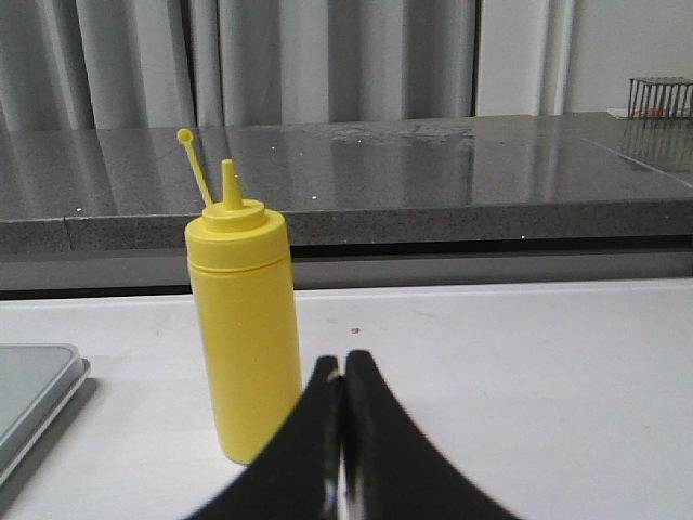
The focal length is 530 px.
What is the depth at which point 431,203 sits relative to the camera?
0.579m

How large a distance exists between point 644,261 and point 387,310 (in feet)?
0.952

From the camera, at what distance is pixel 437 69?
1130mm

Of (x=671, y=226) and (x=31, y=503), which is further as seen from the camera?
(x=671, y=226)

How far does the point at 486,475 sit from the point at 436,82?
94.4 centimetres

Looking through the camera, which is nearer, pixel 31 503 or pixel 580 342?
pixel 31 503

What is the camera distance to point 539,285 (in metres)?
0.591

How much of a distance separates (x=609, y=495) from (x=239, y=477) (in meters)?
0.333

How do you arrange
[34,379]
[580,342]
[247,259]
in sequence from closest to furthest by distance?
[247,259], [34,379], [580,342]

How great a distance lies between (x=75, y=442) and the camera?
0.389m

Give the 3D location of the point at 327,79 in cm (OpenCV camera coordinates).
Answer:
(-3.3, -35.4, 112.7)

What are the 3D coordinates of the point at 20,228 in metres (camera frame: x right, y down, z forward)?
(-0.347, -0.021, 0.577)

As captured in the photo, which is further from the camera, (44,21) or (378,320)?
(44,21)

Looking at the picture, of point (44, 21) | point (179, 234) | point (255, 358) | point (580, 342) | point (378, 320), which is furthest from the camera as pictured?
point (44, 21)

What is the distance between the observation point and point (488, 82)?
3.568 ft

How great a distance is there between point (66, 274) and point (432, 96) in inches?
32.39

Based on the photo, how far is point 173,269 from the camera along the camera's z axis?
61.3 cm

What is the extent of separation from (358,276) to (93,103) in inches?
33.12

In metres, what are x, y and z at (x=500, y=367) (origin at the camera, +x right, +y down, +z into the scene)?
(0.133, 0.102, 0.453)

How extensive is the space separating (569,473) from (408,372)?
146 millimetres

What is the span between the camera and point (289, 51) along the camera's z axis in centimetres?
116.0

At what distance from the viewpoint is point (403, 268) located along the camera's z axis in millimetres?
605

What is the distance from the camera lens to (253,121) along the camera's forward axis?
1183 mm
